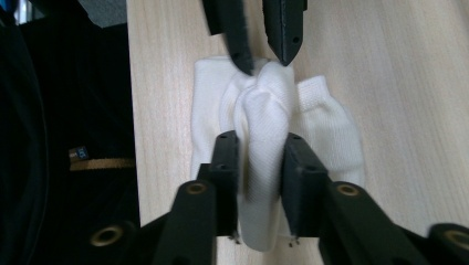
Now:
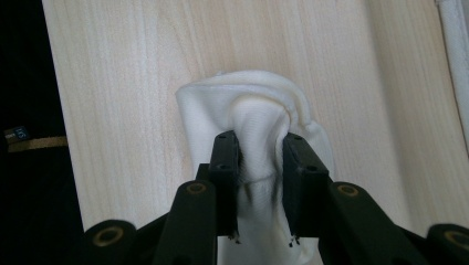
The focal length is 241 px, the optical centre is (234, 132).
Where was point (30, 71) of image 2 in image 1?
[98, 95]
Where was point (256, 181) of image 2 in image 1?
moved
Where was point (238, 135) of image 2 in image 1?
moved
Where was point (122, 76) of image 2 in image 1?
[193, 92]
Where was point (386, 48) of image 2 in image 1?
out of view
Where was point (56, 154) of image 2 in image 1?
[111, 175]
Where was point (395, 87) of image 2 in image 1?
out of view
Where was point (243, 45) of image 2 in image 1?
[322, 60]
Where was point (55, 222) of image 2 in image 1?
hidden
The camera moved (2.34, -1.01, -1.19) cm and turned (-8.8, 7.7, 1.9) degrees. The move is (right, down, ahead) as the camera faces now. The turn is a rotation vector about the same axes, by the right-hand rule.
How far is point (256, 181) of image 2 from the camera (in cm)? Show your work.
Match in image 1: it moved, so can't triangulate
Estimated depth ≈ 9.2 cm
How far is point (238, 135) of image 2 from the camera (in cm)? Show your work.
Match in image 1: it moved, so can't triangulate
Estimated depth ≈ 9.7 cm
